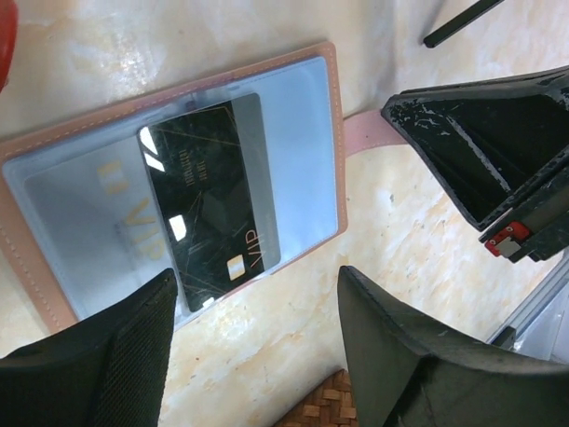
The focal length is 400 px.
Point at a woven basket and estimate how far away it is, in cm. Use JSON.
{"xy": [320, 424], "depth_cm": 26.9}
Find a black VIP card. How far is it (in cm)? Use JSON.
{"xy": [191, 149], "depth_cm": 15.5}
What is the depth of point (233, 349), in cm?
22.6
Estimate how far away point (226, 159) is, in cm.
16.6
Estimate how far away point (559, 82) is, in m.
0.147
